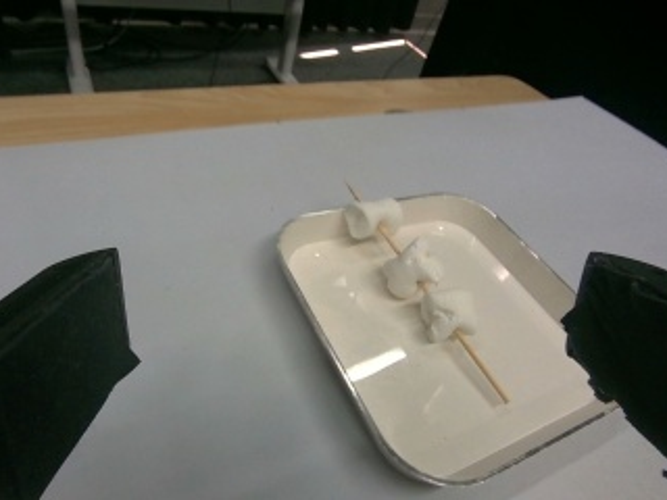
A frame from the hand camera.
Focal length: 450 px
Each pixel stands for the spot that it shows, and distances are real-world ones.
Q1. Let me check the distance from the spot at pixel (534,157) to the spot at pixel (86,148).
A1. I'd say 35.5 centimeters.

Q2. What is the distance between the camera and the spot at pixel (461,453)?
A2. Estimated at 19.2 centimeters.

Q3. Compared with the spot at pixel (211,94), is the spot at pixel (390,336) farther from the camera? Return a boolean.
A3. false

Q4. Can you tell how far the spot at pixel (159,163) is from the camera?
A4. Estimated at 28.3 centimeters.

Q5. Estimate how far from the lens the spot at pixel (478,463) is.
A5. It's roughly 19.0 centimeters from the lens.

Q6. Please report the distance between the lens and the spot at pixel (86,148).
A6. Looks like 27.7 centimeters.

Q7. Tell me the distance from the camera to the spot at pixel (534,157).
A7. That's 40.4 centimeters.

